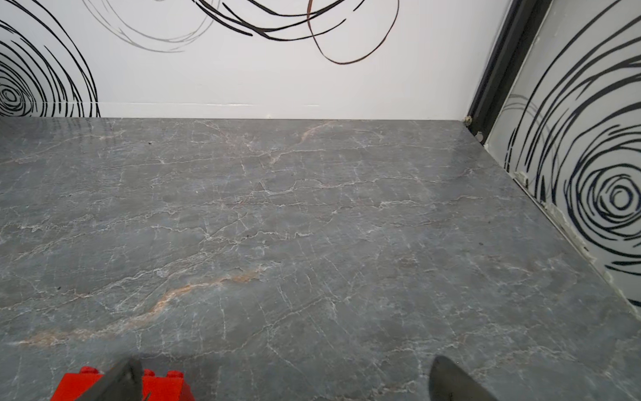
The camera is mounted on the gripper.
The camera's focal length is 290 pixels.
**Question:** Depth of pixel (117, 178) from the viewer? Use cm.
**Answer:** About 30.8 centimetres from the camera.

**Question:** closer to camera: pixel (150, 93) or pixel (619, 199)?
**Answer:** pixel (619, 199)

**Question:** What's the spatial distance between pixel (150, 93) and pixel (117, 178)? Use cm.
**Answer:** My estimate is 19.3 centimetres.

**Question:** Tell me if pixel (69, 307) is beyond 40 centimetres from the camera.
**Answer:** no

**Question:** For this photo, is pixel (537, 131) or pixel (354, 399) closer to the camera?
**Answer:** Pixel (354, 399) is closest.

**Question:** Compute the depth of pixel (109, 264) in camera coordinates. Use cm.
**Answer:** Maybe 22.4 centimetres.

